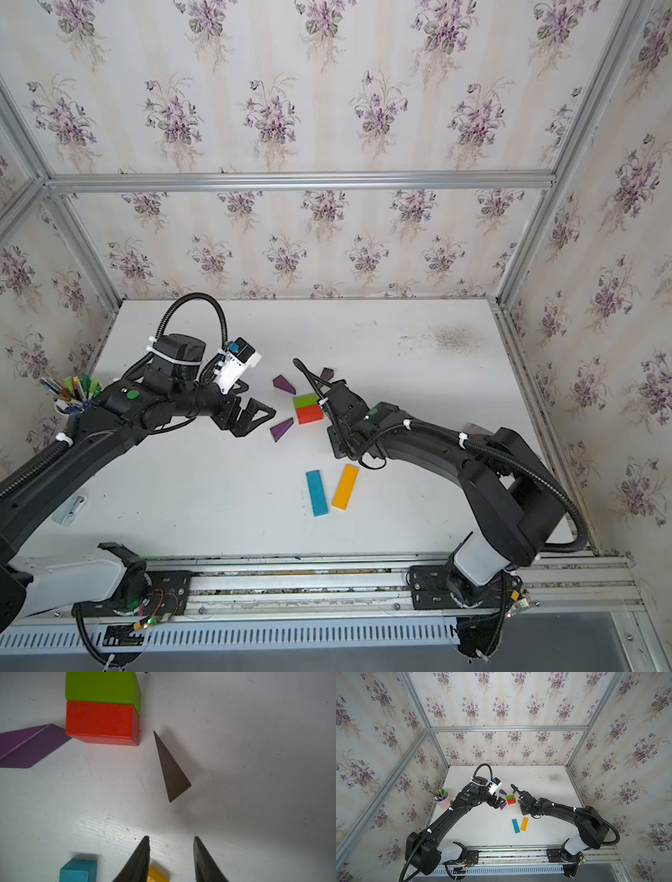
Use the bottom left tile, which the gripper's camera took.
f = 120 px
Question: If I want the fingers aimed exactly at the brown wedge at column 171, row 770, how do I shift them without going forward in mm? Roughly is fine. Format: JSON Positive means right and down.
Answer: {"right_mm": 2, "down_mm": -40}

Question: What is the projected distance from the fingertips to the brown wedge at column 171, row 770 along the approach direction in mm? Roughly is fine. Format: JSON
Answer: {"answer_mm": 47}

